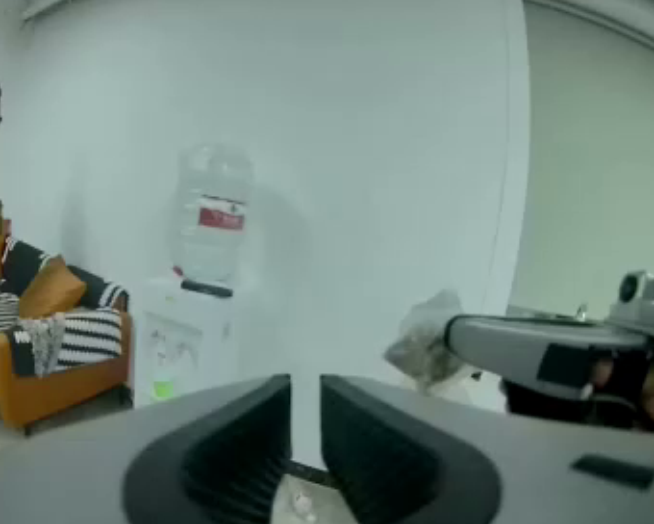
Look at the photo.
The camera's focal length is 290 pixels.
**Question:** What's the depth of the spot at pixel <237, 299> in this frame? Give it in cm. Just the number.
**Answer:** 108.0

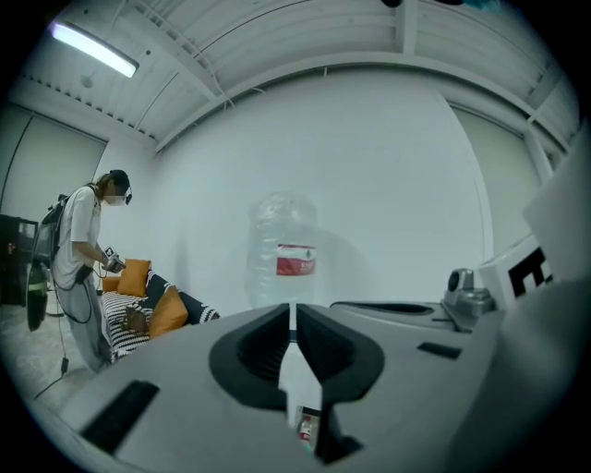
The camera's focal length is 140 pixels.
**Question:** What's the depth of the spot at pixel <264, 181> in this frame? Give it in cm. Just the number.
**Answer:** 83.8

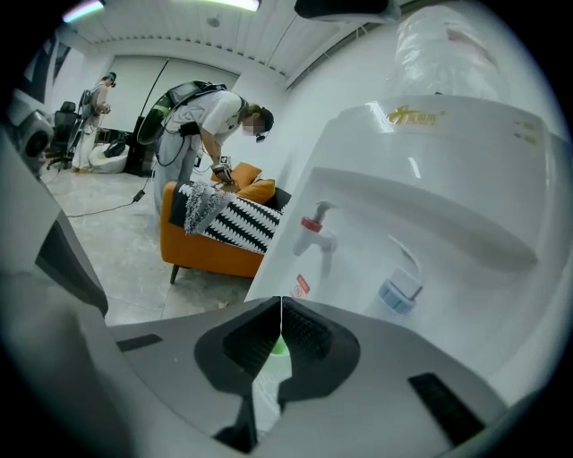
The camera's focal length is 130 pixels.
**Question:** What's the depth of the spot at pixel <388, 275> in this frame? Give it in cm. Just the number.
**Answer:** 9.6

